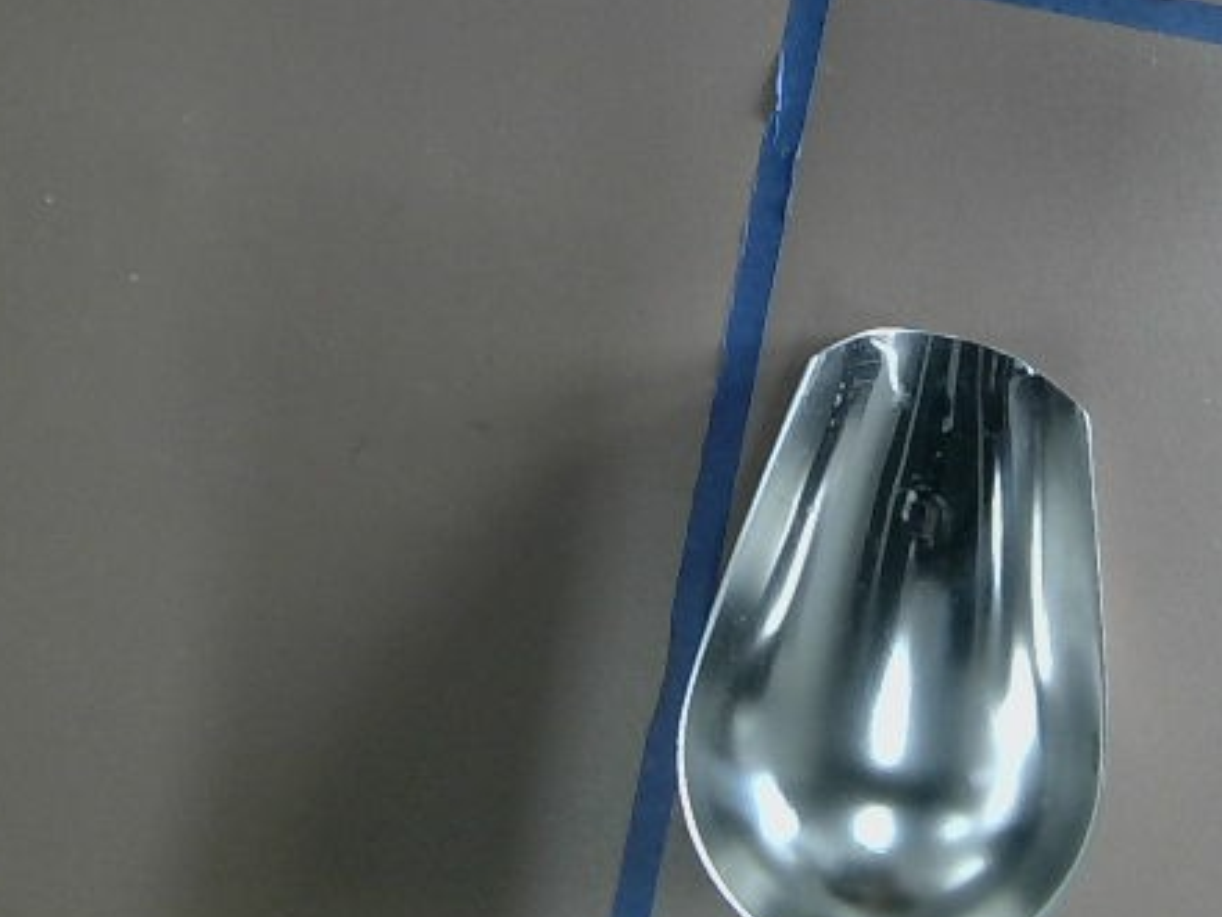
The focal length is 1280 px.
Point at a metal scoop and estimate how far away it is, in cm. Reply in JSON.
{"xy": [890, 732], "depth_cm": 30.9}
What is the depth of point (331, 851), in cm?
33.6
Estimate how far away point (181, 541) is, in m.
0.335
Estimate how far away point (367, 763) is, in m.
0.336
